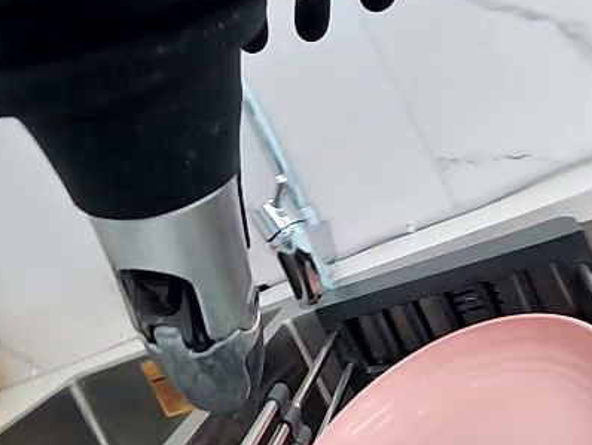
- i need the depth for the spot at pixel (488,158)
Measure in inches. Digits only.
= 17.5
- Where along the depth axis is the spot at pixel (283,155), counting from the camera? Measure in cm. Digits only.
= 49.1
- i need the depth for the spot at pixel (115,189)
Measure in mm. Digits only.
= 62
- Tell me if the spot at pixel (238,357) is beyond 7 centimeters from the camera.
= Yep
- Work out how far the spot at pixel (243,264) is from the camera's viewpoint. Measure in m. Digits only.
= 0.082
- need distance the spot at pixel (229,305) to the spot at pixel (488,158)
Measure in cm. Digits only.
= 41.7
